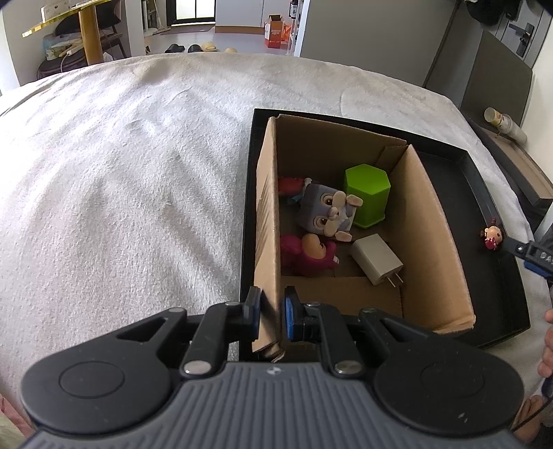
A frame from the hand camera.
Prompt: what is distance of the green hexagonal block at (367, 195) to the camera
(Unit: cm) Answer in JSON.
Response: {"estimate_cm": 23.6}

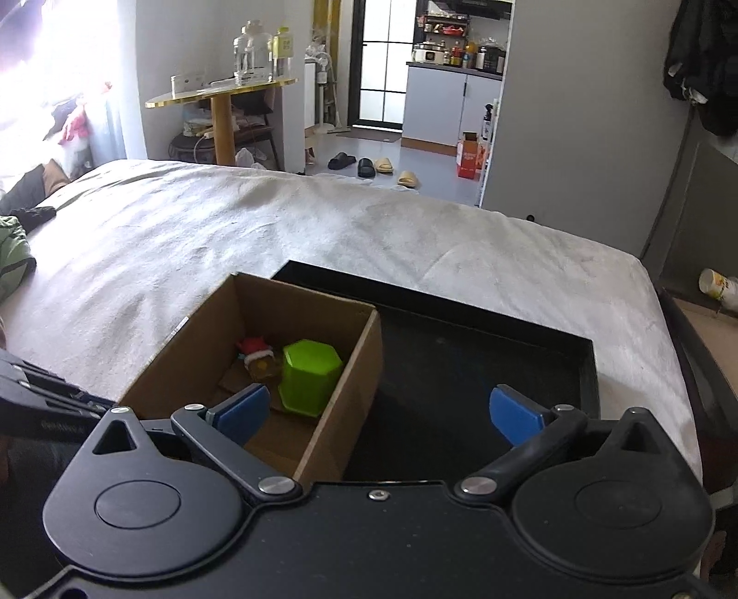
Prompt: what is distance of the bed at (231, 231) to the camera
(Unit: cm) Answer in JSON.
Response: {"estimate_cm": 59.4}

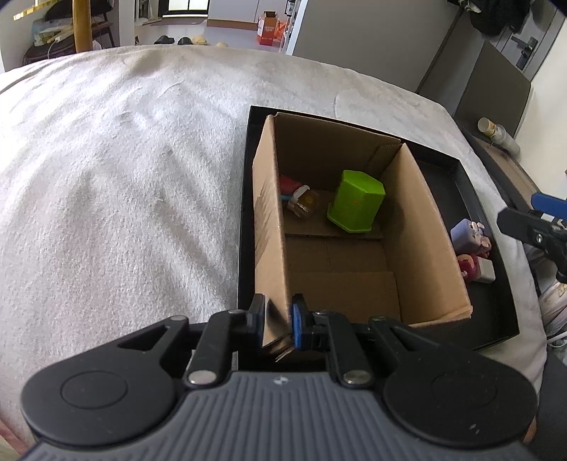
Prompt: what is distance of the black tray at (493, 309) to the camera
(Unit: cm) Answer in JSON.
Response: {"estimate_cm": 29.4}

